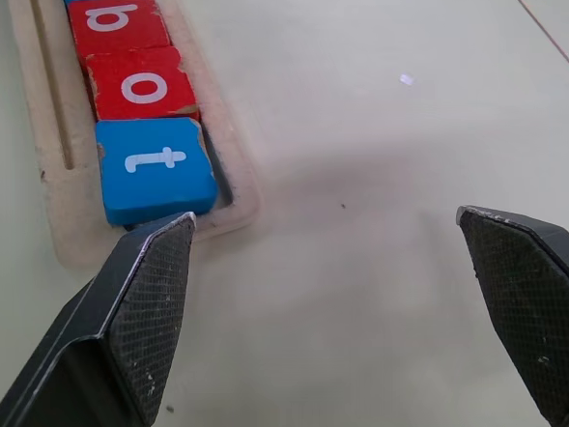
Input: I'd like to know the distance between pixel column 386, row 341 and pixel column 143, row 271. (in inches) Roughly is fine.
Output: approx 3 inches
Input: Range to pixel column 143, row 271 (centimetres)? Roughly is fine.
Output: I'd say 7 centimetres.
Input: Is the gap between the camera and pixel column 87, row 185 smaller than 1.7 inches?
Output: nope
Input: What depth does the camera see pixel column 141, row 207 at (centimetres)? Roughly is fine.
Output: Depth: 10 centimetres.
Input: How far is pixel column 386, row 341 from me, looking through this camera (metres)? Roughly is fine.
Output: Depth: 0.11 metres.
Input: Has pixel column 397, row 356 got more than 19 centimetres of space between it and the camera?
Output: nope
